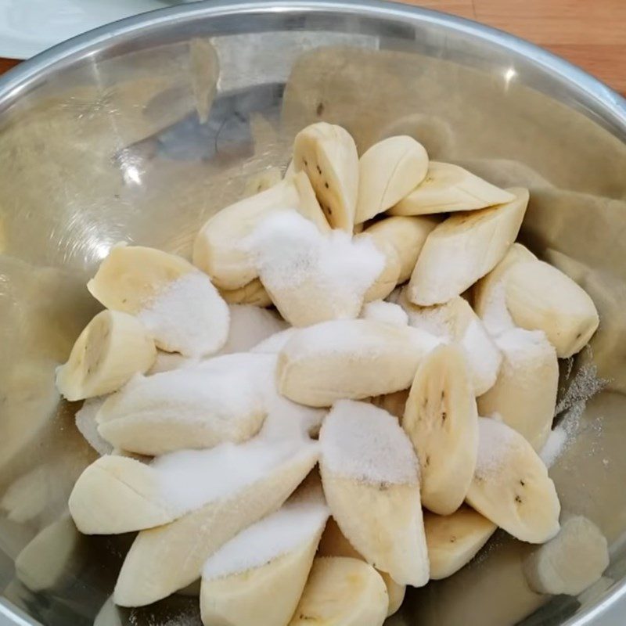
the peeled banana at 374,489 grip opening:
29 mm
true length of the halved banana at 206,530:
77 mm
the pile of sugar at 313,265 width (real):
48 mm
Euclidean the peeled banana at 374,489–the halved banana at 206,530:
53 mm
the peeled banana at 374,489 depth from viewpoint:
360 mm
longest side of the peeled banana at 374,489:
62 mm
